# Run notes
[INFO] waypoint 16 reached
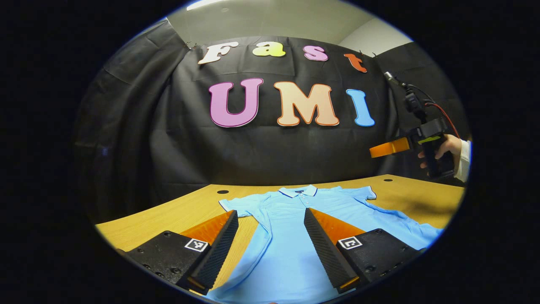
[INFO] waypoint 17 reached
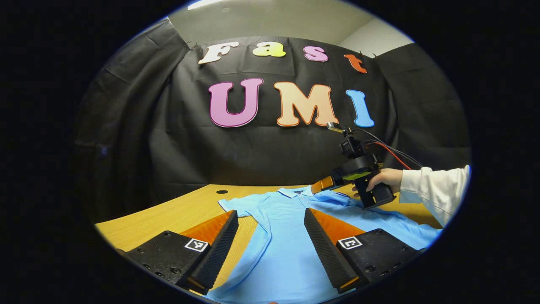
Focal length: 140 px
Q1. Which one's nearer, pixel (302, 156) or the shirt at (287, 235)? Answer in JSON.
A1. {"answer": "shirt at (287, 235)"}

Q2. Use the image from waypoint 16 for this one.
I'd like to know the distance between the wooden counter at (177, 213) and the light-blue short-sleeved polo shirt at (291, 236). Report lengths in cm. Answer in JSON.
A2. {"answer_cm": 31.9}

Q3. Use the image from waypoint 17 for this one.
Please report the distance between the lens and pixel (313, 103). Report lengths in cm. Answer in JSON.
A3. {"answer_cm": 65.9}

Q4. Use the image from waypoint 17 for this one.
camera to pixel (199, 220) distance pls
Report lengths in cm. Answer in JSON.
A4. {"answer_cm": 27.4}

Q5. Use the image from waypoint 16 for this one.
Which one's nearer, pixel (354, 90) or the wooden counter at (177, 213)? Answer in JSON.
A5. {"answer": "wooden counter at (177, 213)"}

